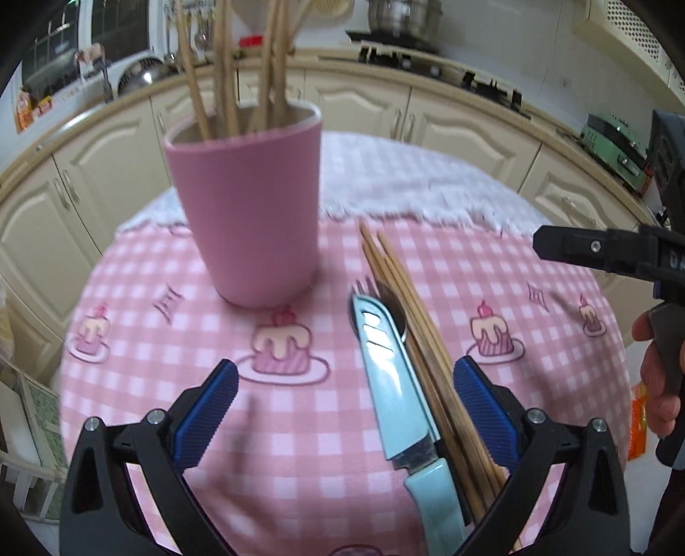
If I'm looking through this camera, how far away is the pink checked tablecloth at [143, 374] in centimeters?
12.3 cm
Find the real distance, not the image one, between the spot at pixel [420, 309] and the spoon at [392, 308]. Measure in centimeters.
2.0 cm
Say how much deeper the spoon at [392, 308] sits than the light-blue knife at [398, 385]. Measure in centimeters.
3.8 cm
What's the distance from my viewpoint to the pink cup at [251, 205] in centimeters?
10.5 cm
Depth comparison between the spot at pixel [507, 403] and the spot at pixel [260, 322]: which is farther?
the spot at pixel [260, 322]
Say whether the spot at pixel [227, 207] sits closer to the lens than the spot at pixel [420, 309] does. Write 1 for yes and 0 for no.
1
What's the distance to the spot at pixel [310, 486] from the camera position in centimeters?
10.3 cm
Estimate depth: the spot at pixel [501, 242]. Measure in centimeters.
23.4 cm
